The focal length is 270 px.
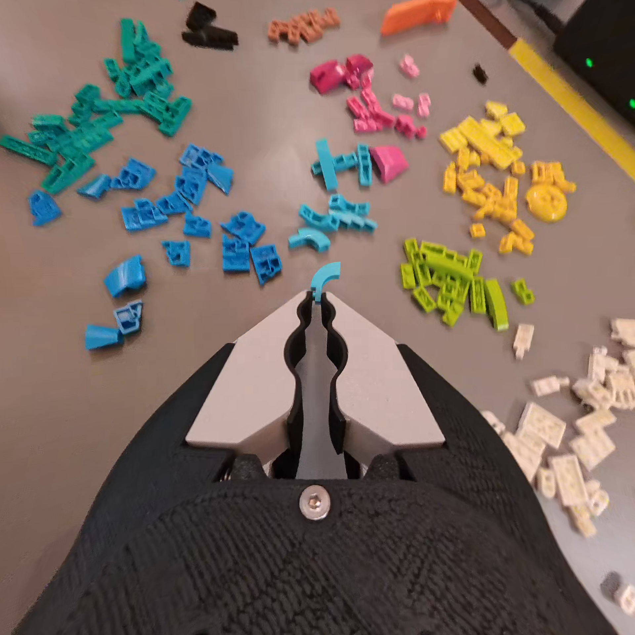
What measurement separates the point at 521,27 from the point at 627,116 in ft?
0.409

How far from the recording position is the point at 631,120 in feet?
0.753

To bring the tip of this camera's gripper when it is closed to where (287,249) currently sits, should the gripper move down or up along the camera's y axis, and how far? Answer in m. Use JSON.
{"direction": "up", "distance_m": 0.031}

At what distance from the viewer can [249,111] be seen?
19.5 cm

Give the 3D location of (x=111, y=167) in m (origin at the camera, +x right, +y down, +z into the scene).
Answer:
(-0.134, -0.098, 0.174)

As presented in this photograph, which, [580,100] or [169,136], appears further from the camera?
[580,100]

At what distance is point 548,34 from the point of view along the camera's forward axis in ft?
0.815

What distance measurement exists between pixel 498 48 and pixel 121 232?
346 millimetres

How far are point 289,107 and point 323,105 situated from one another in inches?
1.04

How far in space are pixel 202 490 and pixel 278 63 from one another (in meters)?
0.280

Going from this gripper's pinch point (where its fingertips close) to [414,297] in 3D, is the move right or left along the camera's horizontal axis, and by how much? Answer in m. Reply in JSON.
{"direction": "right", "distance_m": 0.064}

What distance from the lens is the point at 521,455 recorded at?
0.507 ft

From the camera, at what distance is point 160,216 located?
16.8 cm

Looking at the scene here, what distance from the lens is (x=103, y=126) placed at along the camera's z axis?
0.578ft

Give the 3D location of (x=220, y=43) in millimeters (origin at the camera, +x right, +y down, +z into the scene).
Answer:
(-74, -208, 203)

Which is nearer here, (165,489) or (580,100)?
(165,489)

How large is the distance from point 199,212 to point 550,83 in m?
0.319

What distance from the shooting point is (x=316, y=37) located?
21.5 cm

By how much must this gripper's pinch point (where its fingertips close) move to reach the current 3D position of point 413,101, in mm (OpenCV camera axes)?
(77, -160, 60)

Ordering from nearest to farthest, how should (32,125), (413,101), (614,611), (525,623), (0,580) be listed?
1. (525,623)
2. (0,580)
3. (614,611)
4. (32,125)
5. (413,101)

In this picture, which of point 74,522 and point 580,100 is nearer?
point 74,522

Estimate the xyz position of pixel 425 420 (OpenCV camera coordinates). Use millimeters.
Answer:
(28, 27, 69)

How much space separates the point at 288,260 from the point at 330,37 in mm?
201

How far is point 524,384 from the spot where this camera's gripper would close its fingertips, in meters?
0.144

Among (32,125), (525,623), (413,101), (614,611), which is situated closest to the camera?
(525,623)

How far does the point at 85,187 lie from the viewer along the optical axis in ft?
0.540

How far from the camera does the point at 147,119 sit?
0.185 m
